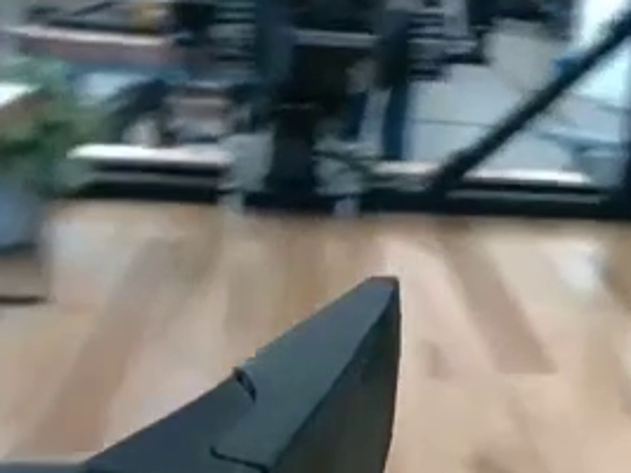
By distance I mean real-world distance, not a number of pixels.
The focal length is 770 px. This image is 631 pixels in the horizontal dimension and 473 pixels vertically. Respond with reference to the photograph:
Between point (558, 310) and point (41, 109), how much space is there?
1.361 feet

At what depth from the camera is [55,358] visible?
1.647ft

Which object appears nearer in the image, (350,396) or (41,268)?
(350,396)

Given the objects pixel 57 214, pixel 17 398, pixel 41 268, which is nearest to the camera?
pixel 17 398

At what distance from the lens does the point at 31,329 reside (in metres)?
0.536

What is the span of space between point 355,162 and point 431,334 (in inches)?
11.05

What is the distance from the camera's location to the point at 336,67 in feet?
2.361

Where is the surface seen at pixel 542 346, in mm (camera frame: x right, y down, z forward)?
(159, 78, 525)

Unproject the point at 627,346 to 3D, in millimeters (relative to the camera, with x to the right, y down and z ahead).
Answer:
(224, 81, 527)

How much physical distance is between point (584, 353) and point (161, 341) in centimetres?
28.2

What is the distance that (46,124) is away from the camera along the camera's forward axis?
24.16 inches

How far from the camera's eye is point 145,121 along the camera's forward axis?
2.382 metres

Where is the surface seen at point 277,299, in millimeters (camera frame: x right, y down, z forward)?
(-24, 45, 584)

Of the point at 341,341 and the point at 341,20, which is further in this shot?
the point at 341,20

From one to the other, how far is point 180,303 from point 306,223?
190mm

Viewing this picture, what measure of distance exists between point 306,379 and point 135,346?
45.8 cm

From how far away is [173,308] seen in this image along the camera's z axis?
1.863 feet

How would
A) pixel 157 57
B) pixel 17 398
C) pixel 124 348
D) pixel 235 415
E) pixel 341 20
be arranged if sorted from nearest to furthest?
1. pixel 235 415
2. pixel 17 398
3. pixel 124 348
4. pixel 341 20
5. pixel 157 57

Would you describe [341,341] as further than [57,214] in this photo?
No

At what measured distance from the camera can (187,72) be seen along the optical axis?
1.790m

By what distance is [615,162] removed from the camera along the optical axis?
0.793m

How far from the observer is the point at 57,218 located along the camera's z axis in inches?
28.40

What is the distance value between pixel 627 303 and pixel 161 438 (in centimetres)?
59.3
